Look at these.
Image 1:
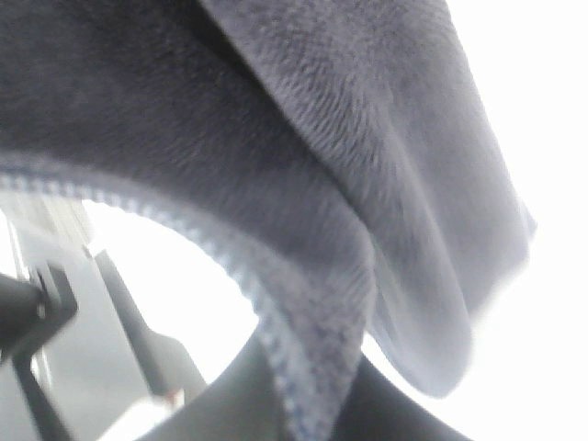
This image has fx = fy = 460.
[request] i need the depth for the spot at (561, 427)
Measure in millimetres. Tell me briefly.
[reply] That's 298 mm.
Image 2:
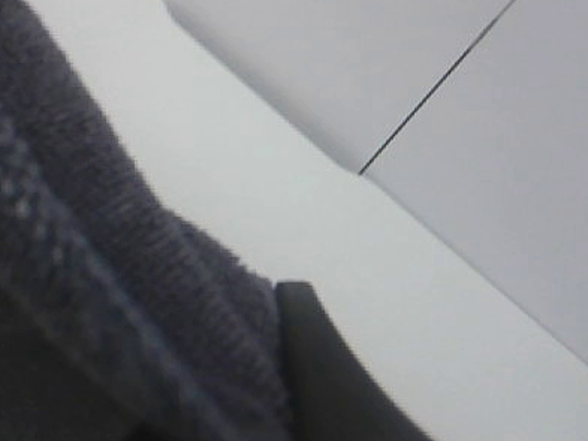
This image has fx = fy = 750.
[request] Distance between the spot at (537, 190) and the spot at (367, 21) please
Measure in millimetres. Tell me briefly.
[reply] Best guess: 249 mm.
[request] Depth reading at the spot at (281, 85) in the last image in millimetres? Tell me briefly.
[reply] Approximately 881 mm.
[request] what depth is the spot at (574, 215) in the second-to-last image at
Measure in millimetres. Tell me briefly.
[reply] Approximately 342 mm.
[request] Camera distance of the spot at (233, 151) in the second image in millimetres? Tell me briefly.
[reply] Roughly 833 mm.
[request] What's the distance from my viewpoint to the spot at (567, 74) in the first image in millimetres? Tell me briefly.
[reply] Maybe 389 mm.
